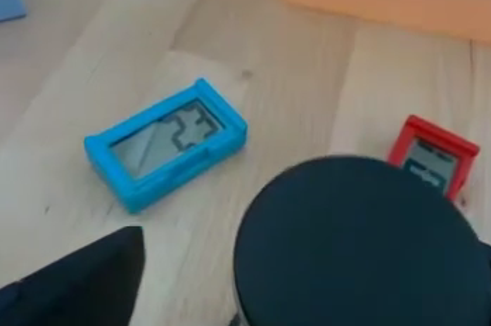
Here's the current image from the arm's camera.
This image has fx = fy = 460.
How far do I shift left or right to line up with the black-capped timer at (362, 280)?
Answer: 1.0 cm right, approximately.
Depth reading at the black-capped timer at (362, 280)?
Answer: Around 7.8 cm.
